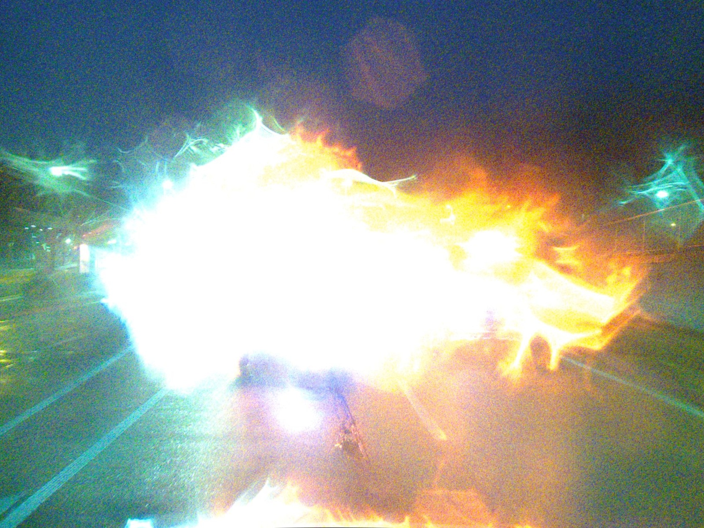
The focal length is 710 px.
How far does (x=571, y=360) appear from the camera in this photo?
1101cm

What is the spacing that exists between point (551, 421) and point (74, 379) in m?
5.53

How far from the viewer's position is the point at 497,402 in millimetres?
7761

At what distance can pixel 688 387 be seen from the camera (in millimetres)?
8369

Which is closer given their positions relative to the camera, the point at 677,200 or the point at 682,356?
the point at 682,356

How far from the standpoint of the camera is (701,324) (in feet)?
46.5

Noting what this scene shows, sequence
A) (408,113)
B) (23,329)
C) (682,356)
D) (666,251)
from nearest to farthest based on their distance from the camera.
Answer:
(682,356), (23,329), (666,251), (408,113)

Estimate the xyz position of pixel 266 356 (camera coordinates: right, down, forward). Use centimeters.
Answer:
(-114, 118, 951)

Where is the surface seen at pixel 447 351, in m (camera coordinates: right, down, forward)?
(1.45, 1.26, 10.84)

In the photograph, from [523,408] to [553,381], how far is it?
5.84ft

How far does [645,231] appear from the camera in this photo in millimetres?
18229

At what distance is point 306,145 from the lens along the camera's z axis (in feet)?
180

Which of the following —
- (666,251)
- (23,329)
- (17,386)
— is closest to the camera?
(17,386)

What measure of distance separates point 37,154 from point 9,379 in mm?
31565

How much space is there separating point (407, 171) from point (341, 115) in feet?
21.4

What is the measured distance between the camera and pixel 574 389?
845 centimetres

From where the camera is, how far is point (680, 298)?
15321mm

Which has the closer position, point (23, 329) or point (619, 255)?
point (23, 329)

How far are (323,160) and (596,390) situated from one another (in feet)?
158

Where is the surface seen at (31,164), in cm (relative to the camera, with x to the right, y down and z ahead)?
(-1695, -503, 3709)

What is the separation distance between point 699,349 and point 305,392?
20.6 feet

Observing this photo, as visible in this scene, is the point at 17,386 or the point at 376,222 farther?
the point at 376,222

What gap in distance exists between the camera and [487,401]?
777 cm
